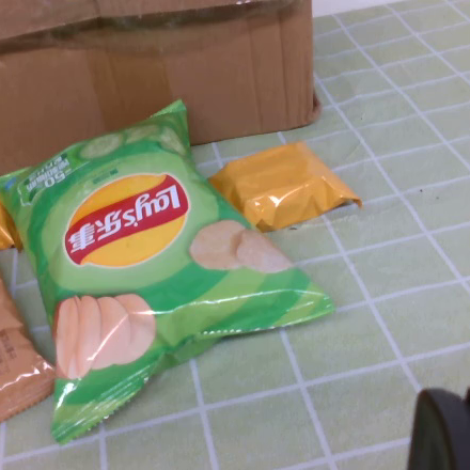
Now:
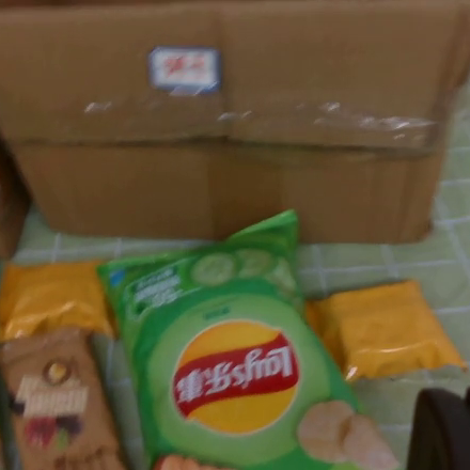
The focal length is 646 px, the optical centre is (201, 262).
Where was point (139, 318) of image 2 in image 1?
[31, 202]
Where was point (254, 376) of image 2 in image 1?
[145, 215]
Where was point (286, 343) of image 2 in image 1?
[174, 182]
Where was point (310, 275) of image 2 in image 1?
[210, 164]
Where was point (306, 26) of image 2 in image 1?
out of view
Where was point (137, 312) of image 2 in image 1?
[29, 199]
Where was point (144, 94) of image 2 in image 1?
out of view
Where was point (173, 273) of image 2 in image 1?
[62, 159]
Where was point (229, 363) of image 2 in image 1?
[119, 211]
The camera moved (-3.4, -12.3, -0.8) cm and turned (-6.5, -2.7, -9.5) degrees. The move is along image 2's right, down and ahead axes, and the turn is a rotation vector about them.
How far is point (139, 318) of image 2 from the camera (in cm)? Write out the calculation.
Same point in image 1: (31, 202)
Lens distortion: small
Corrected for the turn = (31, 202) rotated by (6.5, 2.7, 9.5) degrees = (78, 103)
Parallax in y = 103 − 318 = -215 px
Pixels from centre = 103 − 262 = -159 px
Depth = (focal length × move down − pixels from centre × move ahead) ÷ parallax = (646 × (-12.3) − (-159) × (-0.8)) ÷ (-215) = (-7945.8 − 127.2) ÷ (-215) = -8073 ÷ (-215) = 37.5 cm
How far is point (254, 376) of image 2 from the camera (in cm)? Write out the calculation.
Same point in image 1: (145, 215)
Lens distortion: small
Corrected for the turn = (145, 215) rotated by (6.5, 2.7, 9.5) degrees = (190, 135)
Parallax in y = 135 − 376 = -241 px
Pixels from centre = 135 − 262 = -127 px
Depth = (focal length × move down − pixels from centre × move ahead) ÷ parallax = (646 × (-12.3) − (-127) × (-0.8)) ÷ (-241) = (-7945.8 − 101.6) ÷ (-241) = -8047.4 ÷ (-241) = 33.4 cm
